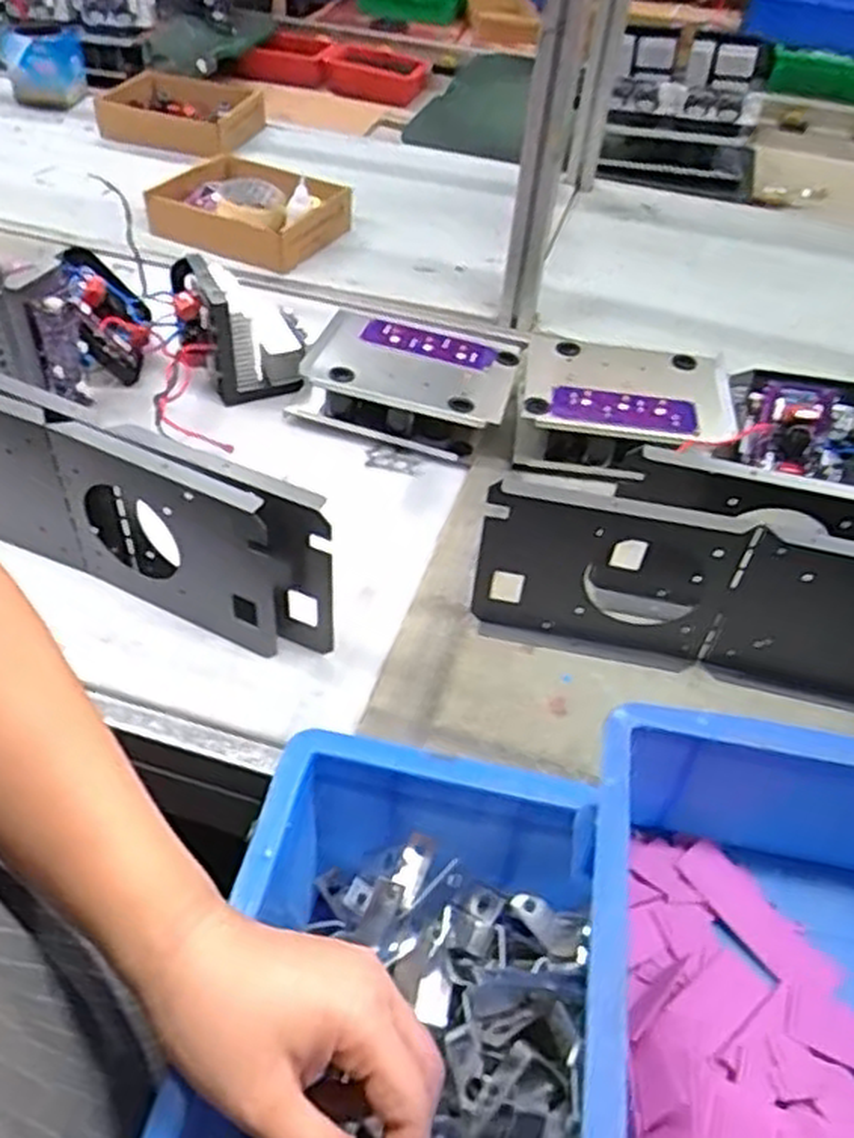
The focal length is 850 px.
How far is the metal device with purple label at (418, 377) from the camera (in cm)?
86.4
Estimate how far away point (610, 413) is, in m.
0.825
